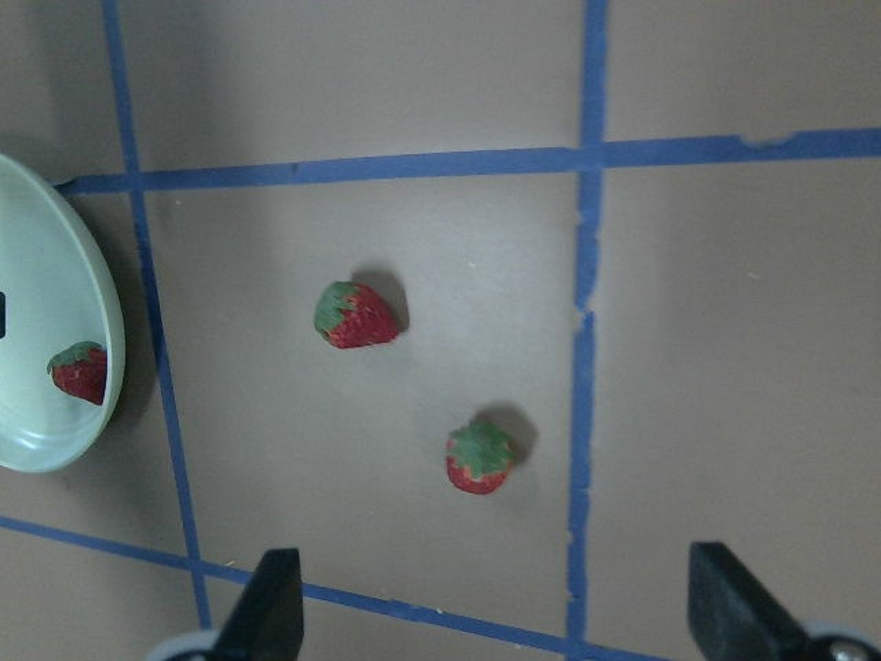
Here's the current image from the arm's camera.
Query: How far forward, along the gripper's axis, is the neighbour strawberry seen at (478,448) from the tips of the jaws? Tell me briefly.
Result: Still 118 mm.
